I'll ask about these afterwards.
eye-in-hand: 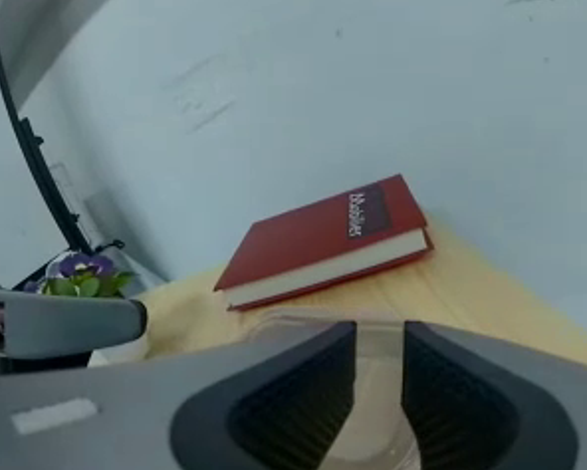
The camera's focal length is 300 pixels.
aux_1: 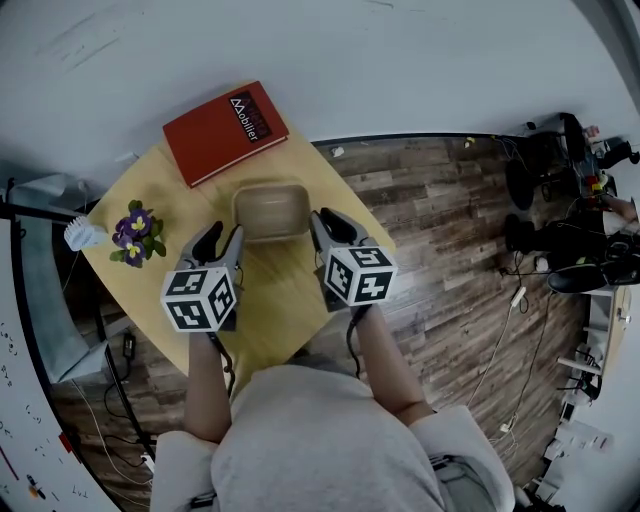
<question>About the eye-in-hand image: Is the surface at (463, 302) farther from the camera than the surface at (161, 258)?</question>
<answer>nope</answer>
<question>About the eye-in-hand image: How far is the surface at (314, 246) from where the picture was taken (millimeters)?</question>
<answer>around 338 mm</answer>
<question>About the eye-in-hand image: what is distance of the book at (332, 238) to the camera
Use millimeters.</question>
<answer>around 332 mm</answer>
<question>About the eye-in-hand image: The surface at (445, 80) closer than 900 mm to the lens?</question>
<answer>yep</answer>
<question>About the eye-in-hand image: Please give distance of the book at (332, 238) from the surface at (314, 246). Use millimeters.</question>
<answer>around 22 mm</answer>
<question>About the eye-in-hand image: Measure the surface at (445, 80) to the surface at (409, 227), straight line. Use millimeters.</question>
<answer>around 267 mm</answer>
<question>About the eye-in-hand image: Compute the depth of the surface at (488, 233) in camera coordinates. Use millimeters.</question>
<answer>around 461 mm</answer>
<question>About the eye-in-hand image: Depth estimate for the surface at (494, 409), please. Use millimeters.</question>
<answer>around 62 mm</answer>
